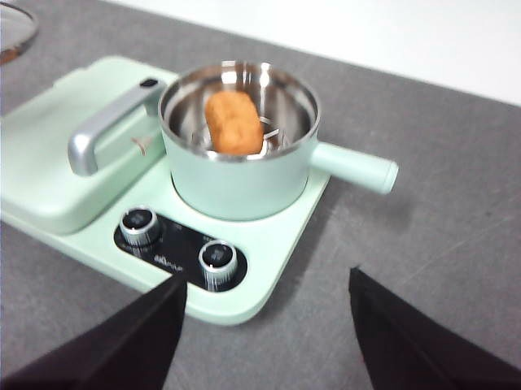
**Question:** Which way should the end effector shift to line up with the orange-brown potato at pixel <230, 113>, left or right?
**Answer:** left

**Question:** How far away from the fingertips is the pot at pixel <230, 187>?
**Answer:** 22.3 cm

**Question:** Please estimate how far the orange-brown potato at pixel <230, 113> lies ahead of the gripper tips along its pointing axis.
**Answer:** 26.0 cm

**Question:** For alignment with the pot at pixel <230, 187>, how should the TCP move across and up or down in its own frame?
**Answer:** left by 3.4 cm, then down by 4.6 cm

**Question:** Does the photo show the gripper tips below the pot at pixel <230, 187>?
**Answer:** yes

